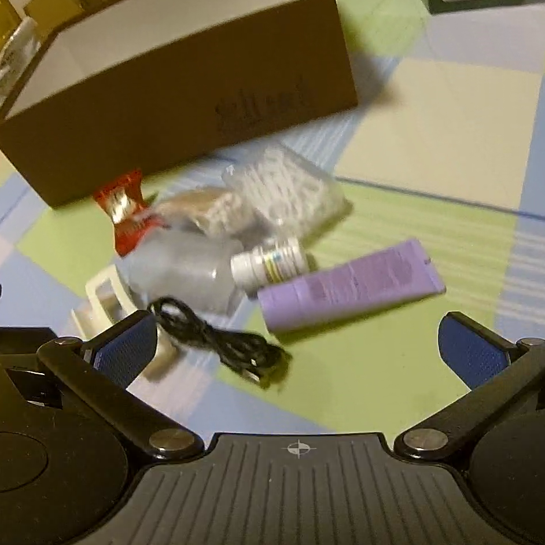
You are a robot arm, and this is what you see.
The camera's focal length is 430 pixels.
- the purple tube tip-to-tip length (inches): 4.4
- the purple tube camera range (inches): 10.2
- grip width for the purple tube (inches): 1.2
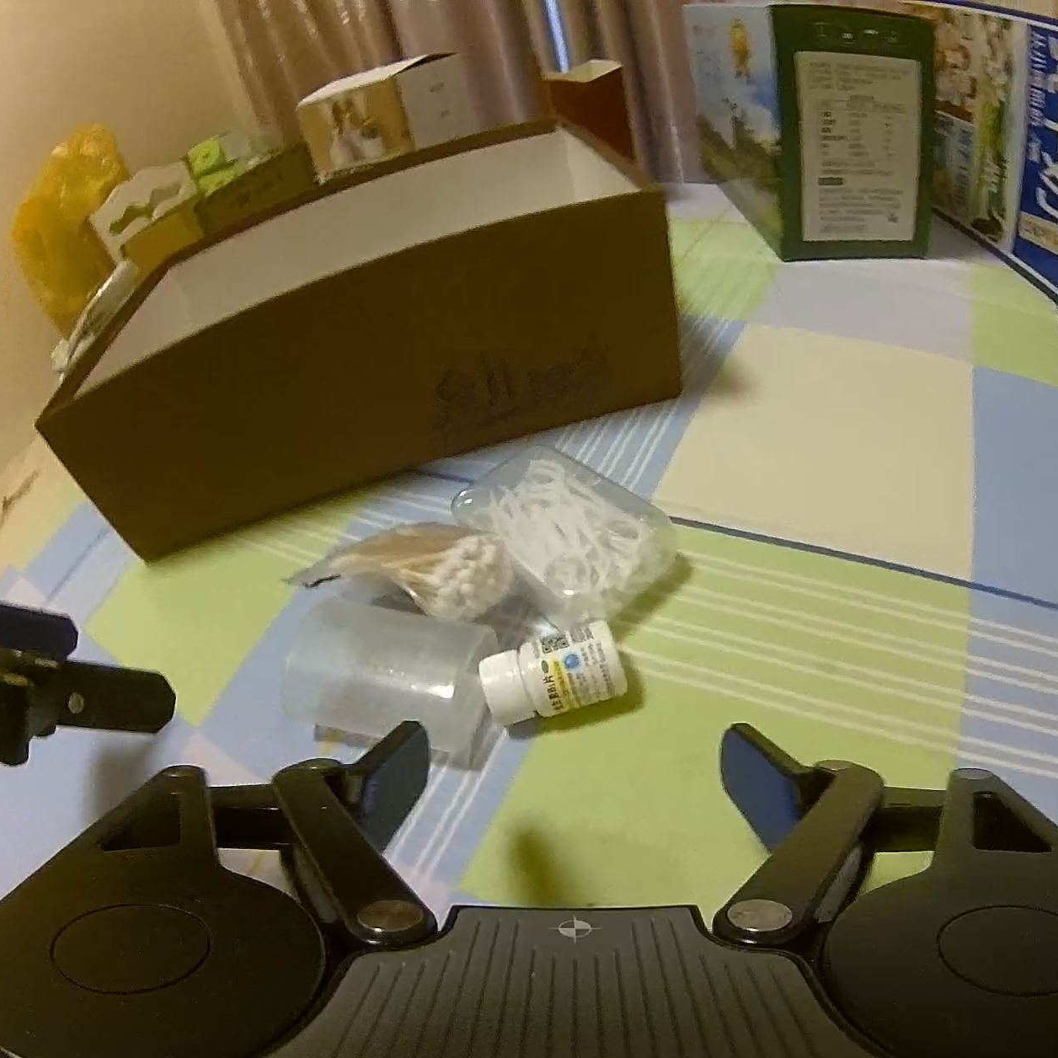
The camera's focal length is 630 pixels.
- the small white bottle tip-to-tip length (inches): 1.9
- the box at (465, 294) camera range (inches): 10.2
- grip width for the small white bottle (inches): 1.0
